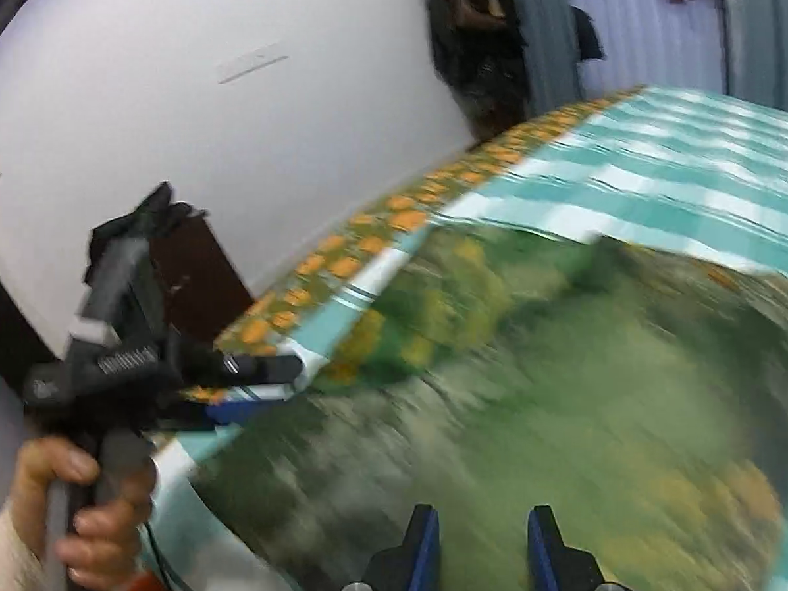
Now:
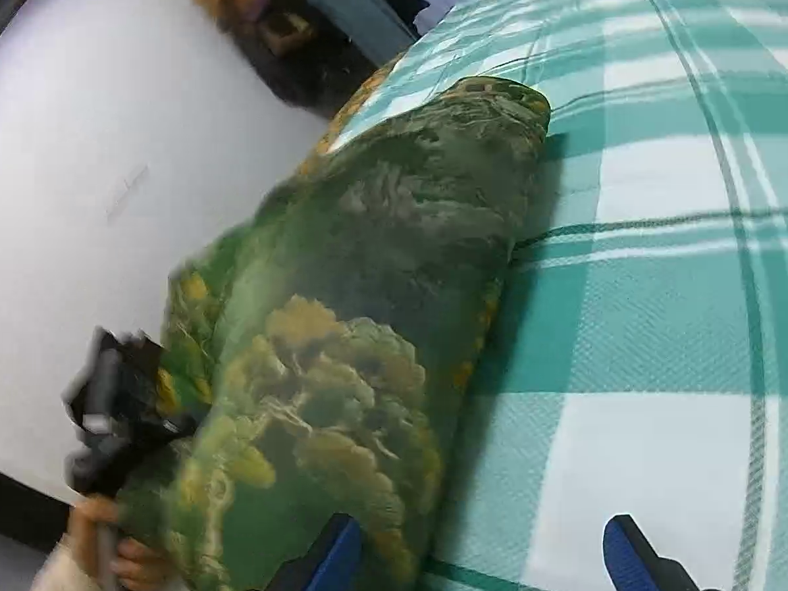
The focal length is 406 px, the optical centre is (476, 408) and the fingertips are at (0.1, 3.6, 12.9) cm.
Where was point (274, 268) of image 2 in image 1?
[716, 401]
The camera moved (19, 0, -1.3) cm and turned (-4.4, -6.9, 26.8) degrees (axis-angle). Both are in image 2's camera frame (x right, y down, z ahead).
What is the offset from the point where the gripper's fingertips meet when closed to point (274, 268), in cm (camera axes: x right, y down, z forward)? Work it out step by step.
Same point in image 1: (716, 401)
Lens distortion: too large to triangulate
Depth ≈ 15.7 cm
Right of the camera ≈ -9.0 cm
Down from the camera ≈ -6.2 cm
From the fingertips = (right, down, depth) - fingertips = (-9.0, -6.2, 15.7) - (0.1, 3.6, 12.9) = (-9.1, -9.8, 2.8) cm
If I closed now, would that point be between the fingertips? no
